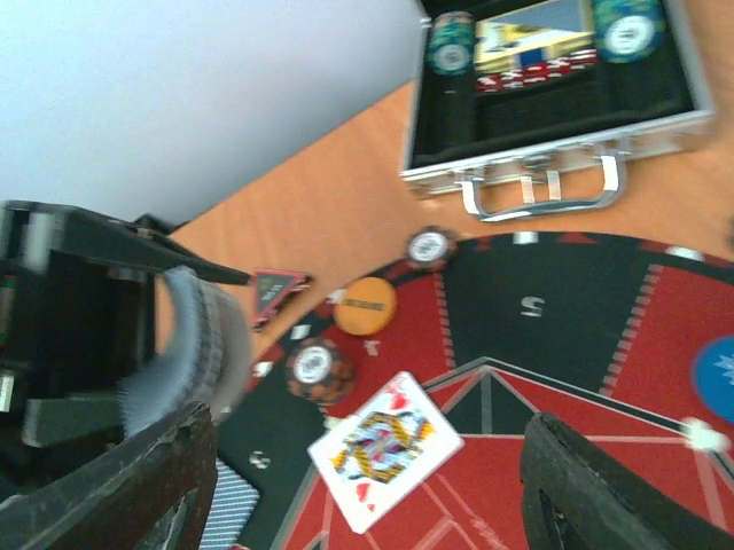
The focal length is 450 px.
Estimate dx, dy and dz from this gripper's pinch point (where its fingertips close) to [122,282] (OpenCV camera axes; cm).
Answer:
(-12.7, -2.8, 13.4)

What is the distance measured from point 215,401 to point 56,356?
9.6 cm

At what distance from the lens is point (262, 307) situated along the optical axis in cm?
38.7

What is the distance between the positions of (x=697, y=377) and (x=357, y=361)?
0.668ft

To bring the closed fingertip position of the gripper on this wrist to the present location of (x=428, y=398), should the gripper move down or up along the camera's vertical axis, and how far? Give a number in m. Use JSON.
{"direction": "down", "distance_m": 0.048}

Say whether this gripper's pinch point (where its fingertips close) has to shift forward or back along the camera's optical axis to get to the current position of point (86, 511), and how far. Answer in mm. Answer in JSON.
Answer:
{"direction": "back", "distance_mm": 38}

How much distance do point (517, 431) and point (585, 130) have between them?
0.20m

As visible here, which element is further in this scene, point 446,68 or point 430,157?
point 446,68

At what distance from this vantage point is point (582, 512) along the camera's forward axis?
70mm

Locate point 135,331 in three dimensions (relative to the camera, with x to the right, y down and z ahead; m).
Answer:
(-0.124, 0.032, 0.240)

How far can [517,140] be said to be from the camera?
0.32 m

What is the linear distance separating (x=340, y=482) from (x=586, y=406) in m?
0.16

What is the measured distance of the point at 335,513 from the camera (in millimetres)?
278

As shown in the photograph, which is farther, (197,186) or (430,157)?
(197,186)

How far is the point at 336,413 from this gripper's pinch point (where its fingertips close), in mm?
229

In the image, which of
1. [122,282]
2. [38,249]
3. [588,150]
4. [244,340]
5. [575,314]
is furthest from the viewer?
[588,150]

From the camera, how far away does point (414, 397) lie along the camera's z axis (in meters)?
0.29

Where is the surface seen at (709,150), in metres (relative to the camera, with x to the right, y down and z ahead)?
(0.225, -0.080, 0.292)

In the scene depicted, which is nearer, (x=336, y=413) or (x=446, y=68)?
(x=336, y=413)

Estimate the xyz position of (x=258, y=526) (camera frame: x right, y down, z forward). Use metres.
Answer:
(-0.072, 0.169, 0.296)

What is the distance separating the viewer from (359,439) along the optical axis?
0.30 metres

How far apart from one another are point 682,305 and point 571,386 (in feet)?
0.25

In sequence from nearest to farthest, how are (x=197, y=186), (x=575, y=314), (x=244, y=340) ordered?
(x=244, y=340) < (x=575, y=314) < (x=197, y=186)

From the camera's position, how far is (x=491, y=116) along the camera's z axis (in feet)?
1.26

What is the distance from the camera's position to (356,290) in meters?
0.35

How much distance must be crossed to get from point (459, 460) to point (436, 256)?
5.61 inches

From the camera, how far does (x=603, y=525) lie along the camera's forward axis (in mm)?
63
